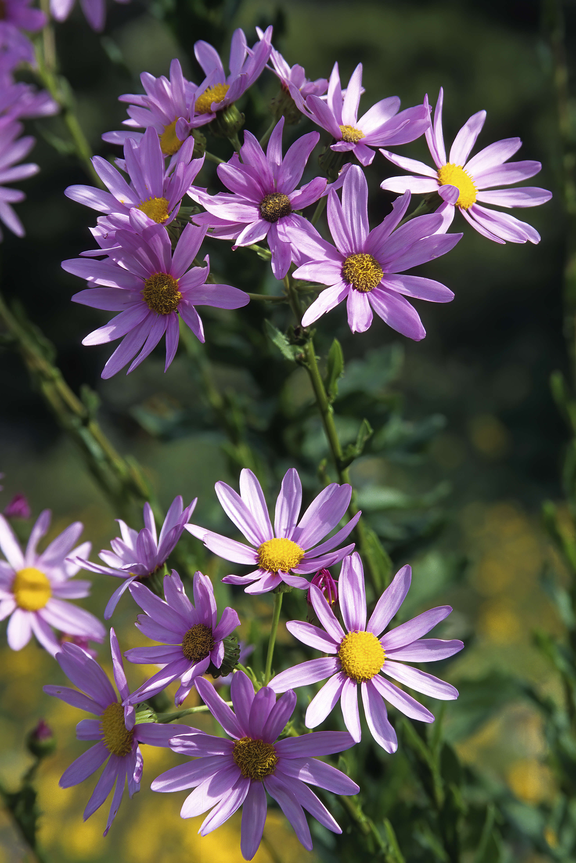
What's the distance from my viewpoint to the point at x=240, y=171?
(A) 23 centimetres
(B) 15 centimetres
A
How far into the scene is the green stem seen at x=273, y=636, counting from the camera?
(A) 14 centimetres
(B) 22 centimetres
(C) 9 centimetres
B
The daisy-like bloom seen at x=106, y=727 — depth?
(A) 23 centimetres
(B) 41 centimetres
A
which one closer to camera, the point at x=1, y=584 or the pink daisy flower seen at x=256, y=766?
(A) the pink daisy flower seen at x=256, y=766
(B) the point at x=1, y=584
A
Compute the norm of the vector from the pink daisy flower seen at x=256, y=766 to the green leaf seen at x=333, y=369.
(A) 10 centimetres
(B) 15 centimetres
A
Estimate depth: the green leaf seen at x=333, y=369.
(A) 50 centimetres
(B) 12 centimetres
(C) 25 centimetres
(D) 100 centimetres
C
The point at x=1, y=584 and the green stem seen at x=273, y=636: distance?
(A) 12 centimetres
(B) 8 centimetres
A
